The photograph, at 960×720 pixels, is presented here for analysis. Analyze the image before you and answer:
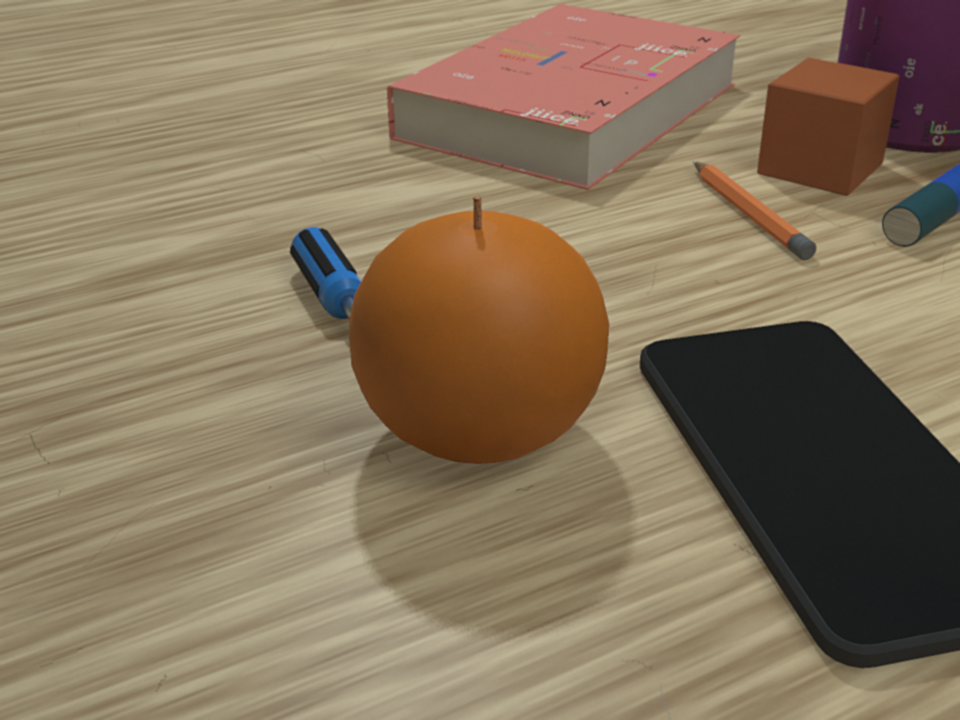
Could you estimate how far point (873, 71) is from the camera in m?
0.56

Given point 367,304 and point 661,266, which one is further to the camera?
point 661,266

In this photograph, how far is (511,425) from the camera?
0.34 metres

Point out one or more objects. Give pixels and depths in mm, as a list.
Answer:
- book (563, 93): 586 mm
- pencil (757, 211): 522 mm

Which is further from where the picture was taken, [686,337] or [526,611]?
[686,337]

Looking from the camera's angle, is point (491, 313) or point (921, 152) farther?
point (921, 152)

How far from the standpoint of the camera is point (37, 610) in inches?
12.87

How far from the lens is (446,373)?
337 mm

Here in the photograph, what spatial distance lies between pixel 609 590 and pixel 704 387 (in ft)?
0.32

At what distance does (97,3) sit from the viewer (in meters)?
0.83

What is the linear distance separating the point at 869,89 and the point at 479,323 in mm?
294

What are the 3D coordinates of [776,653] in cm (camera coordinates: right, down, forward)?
(7.8, 7.7, 31.1)

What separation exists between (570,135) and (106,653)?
333 millimetres

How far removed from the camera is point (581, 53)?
639 mm

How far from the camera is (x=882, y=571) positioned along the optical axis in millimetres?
325

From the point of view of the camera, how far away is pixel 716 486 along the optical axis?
367 mm

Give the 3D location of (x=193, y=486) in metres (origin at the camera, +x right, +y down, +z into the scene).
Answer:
(-0.091, 0.040, 0.373)

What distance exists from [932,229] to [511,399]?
258mm
